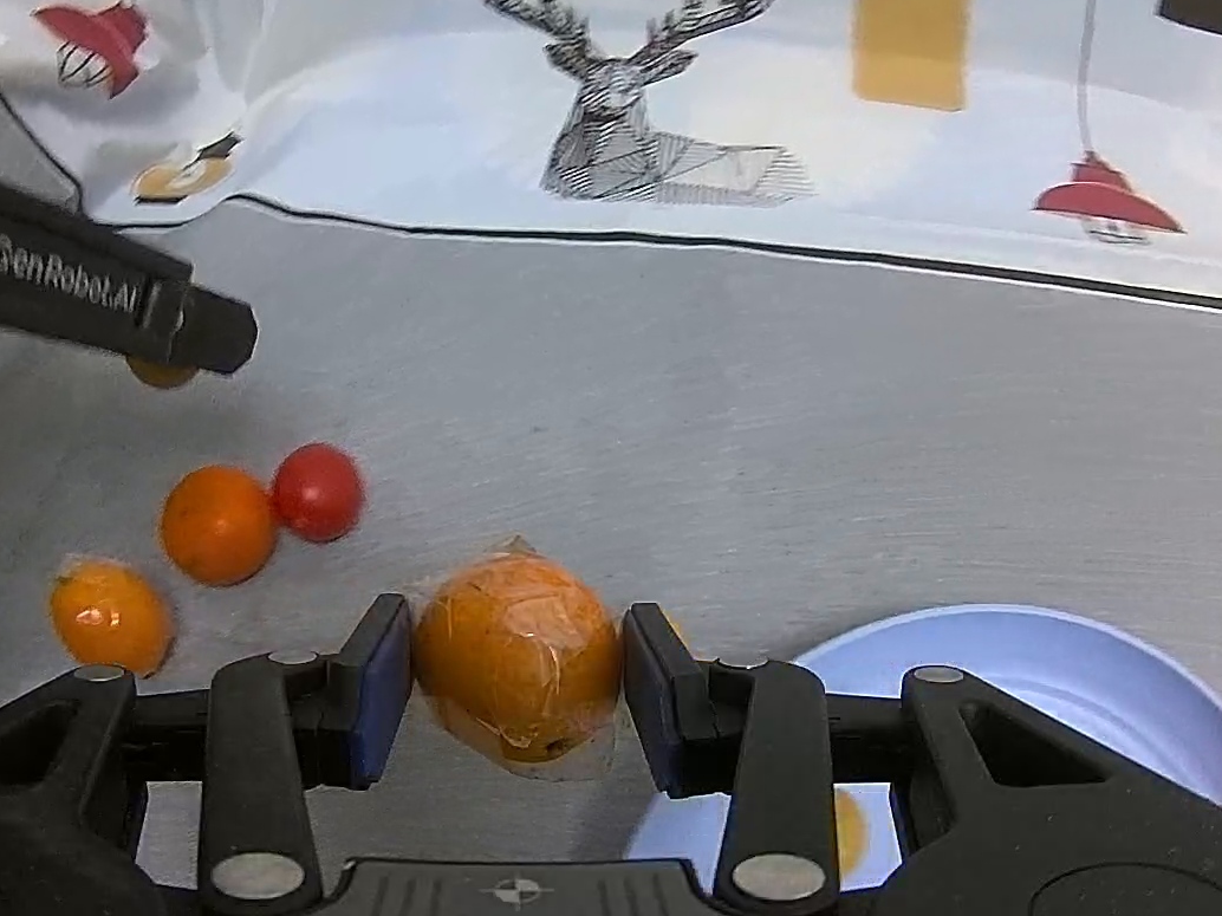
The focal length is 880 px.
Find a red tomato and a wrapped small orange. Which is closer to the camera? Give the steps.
Red tomato: at (318, 491), depth ≈ 27.9 cm
Wrapped small orange: at (109, 612), depth ≈ 24.0 cm
Depths: 24.0 < 27.9
Closer: wrapped small orange
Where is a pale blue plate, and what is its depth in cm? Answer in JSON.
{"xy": [1120, 686], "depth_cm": 19.9}
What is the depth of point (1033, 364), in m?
0.297
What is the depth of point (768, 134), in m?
0.402
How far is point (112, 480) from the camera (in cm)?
31.3
